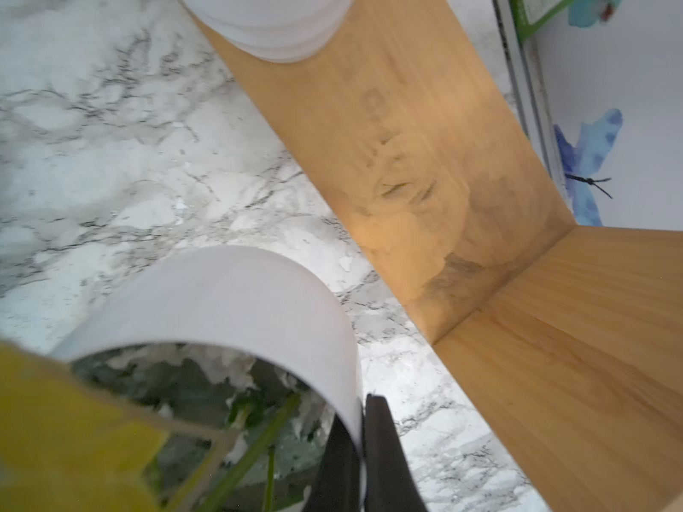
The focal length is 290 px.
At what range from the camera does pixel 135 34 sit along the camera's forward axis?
25.8cm

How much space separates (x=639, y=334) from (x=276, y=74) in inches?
9.86

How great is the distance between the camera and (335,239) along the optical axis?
0.29 metres

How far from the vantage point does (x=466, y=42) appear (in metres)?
0.20

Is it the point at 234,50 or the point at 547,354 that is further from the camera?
the point at 234,50

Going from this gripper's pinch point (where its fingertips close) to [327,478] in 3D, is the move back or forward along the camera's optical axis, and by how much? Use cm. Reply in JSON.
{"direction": "back", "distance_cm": 2.8}

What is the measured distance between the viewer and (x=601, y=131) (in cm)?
27.7

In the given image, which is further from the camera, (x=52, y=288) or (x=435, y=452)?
(x=435, y=452)

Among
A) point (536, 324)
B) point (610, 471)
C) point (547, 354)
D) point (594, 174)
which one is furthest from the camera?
point (594, 174)

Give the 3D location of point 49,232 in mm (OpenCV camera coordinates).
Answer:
(-266, -20, 274)

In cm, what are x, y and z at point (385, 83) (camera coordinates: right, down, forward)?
(3.2, -11.4, 20.1)

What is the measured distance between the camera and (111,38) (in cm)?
25.8

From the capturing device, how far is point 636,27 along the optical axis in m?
0.22

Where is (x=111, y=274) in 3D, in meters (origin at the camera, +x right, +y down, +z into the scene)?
(-0.216, 0.016, 0.281)

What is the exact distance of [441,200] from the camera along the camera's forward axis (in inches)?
8.38

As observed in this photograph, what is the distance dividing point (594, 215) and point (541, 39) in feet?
0.64

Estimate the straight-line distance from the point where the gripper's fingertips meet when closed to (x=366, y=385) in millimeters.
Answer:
229

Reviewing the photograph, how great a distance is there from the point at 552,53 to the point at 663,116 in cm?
13.1

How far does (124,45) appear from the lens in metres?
0.26

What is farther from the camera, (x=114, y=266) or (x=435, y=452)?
(x=435, y=452)

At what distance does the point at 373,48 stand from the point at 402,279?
0.15 m

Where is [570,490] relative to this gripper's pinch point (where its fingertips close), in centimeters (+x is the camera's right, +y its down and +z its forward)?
(8.3, 3.3, 1.0)

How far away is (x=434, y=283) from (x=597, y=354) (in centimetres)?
10.4

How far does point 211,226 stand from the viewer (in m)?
0.28

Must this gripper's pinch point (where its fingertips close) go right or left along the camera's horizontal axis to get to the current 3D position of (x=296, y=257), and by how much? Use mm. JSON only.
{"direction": "left", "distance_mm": 49}

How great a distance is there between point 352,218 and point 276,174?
107mm

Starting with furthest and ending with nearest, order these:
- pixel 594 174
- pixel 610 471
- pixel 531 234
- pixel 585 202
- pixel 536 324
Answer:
pixel 585 202 → pixel 594 174 → pixel 531 234 → pixel 536 324 → pixel 610 471
